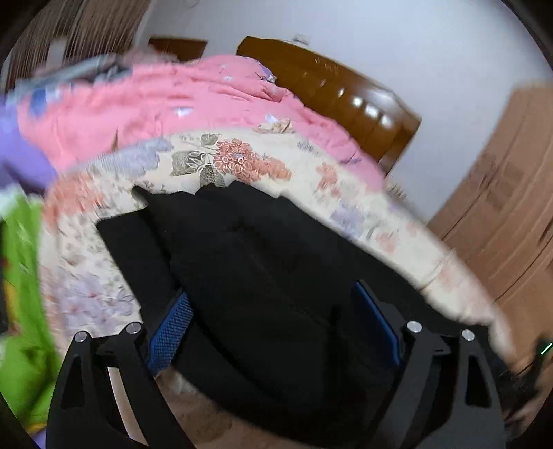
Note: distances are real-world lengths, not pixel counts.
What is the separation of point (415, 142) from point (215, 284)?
1.917 meters

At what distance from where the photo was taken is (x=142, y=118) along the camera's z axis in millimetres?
339

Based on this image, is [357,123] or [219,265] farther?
[357,123]

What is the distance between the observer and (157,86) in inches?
20.11

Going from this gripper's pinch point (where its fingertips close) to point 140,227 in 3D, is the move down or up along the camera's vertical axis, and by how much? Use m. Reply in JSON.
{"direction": "up", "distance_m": 0.035}

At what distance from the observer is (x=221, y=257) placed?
127mm

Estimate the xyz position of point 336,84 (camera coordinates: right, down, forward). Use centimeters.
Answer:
(49.3, -116.5, 139.2)

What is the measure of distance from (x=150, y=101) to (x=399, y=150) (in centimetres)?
169.5

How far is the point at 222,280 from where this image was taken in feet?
0.387

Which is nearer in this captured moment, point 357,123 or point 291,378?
point 291,378

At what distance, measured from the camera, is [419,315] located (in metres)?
0.199

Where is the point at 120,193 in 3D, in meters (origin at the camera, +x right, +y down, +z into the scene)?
(-0.125, -0.028, 0.138)

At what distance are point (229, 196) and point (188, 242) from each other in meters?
0.073

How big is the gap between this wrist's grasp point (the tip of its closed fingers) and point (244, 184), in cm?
12.6

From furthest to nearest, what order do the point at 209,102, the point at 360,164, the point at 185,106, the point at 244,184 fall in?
1. the point at 360,164
2. the point at 209,102
3. the point at 185,106
4. the point at 244,184

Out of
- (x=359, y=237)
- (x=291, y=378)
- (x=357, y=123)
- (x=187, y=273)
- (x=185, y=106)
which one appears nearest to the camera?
(x=291, y=378)

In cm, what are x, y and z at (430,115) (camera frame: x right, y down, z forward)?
(128.5, -93.4, 123.0)

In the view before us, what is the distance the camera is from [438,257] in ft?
1.265

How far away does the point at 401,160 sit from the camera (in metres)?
1.532

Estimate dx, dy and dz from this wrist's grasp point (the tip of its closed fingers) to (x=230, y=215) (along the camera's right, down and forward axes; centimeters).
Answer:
(-3.5, -4.5, 3.4)

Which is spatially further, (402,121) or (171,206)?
(402,121)

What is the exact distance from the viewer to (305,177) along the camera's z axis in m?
0.378

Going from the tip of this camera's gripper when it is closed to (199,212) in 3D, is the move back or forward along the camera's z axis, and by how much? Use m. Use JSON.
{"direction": "forward", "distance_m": 0.023}

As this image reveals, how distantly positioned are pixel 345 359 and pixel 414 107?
1932 millimetres

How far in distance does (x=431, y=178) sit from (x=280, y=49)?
5.807 ft

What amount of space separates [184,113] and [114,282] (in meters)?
0.514

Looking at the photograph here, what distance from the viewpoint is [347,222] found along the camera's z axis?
0.320 meters
